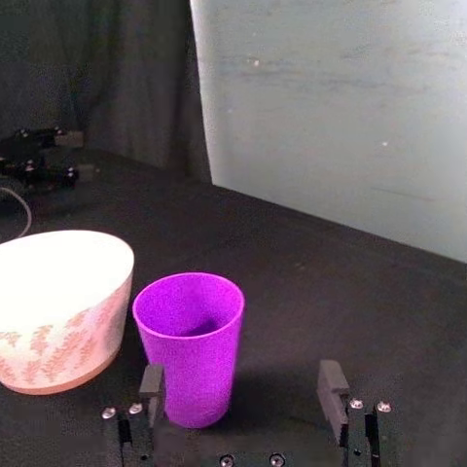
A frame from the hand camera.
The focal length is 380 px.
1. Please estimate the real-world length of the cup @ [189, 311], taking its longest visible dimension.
It's 94 millimeters long.
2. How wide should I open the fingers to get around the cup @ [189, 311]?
That'd be about 51 millimeters.
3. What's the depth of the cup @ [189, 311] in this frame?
Roughly 254 millimeters.
